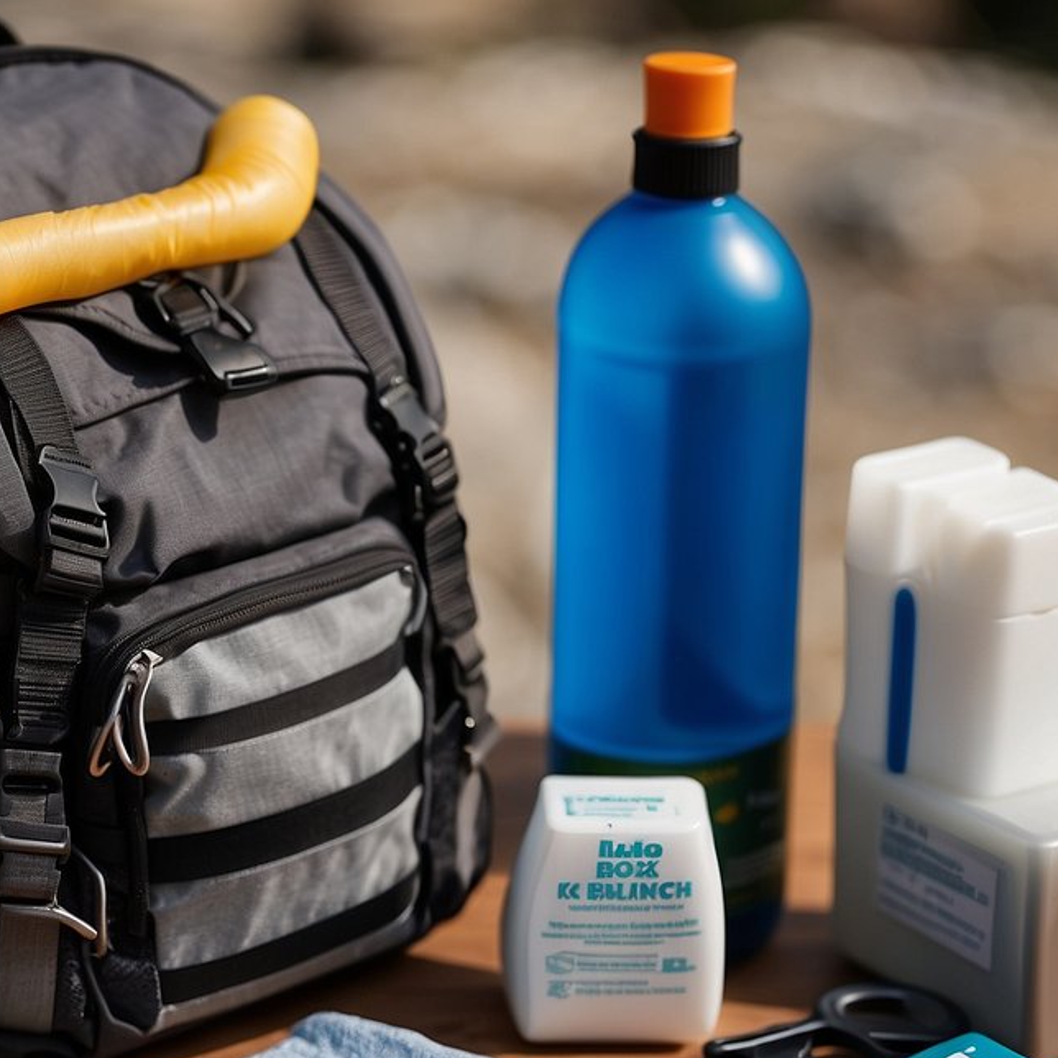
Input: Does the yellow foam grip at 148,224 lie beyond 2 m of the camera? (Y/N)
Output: N
